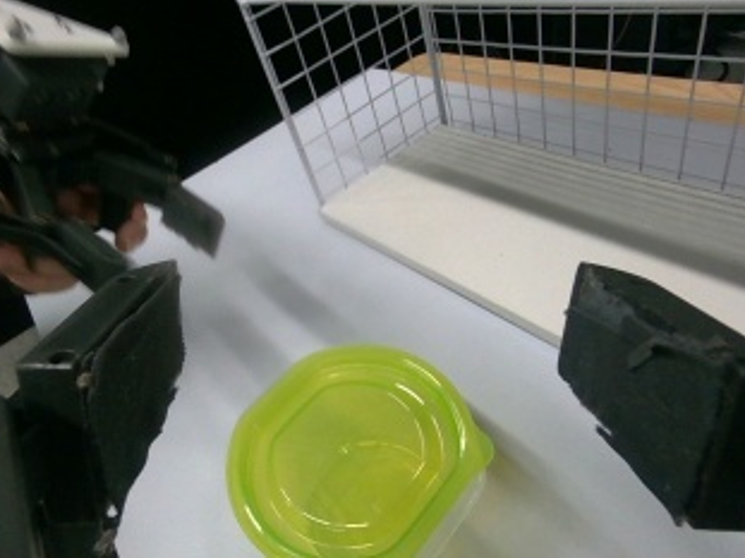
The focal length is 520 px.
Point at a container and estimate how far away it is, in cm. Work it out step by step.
Pixel: (353, 451)
Edges: (231, 451), (492, 451)
Span in pixels = 492 - 231 = 261 px
Real span ~ 11.0 cm
Distance from the camera = focal length * real span / span in pixels = 520 * 11.0 / 261 = 21.9 cm
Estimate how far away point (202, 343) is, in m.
0.387
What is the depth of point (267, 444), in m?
0.231
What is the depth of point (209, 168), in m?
0.615
